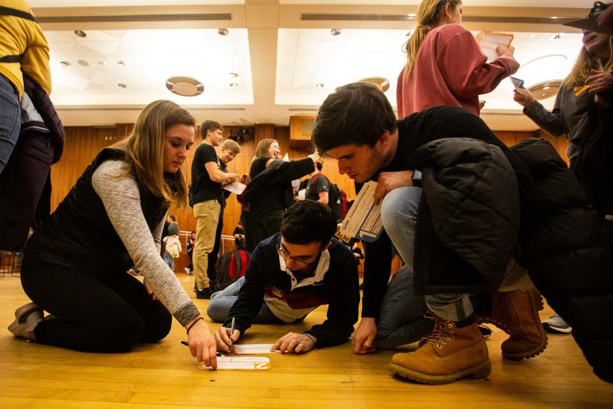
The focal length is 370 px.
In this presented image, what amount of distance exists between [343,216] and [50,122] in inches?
112

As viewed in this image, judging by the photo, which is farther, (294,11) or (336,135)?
(294,11)

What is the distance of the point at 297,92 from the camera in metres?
6.14

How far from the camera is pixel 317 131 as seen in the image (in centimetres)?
104

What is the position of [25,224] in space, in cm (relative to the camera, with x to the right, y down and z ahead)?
(-84, 6, 111)

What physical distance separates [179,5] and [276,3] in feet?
3.23

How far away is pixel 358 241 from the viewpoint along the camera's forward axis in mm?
4902

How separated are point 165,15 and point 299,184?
2309 millimetres

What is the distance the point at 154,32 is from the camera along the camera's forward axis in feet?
14.3

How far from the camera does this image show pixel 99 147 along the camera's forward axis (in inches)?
294

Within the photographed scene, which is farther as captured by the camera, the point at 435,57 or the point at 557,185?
the point at 435,57

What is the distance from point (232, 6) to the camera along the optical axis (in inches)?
146

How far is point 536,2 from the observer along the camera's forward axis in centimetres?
370

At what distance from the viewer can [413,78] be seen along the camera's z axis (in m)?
1.50

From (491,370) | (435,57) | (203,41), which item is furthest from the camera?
(203,41)

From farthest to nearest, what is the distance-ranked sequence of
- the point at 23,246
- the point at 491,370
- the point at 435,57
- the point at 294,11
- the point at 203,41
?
the point at 203,41
the point at 294,11
the point at 435,57
the point at 23,246
the point at 491,370

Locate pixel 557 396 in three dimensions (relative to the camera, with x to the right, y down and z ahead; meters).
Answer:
(0.57, 0.44, 0.84)

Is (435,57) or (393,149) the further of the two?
(435,57)

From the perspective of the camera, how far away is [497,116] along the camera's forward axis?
6.72 meters

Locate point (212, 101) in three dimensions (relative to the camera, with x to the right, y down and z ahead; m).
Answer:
(-1.60, -1.75, 6.32)

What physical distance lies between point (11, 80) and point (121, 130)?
702 cm

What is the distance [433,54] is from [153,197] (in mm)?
1161

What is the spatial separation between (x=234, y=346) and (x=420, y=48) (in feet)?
4.30
